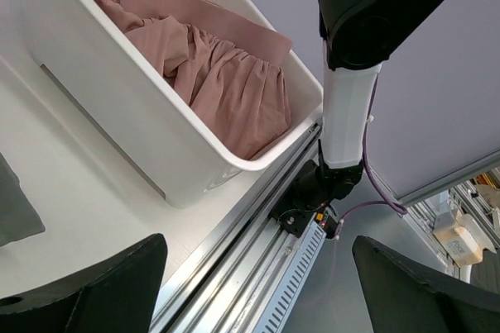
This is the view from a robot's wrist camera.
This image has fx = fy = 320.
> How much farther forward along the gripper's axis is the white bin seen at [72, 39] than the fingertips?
26.5 centimeters ahead.
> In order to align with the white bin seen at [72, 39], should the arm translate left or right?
Pretty sure it's left.
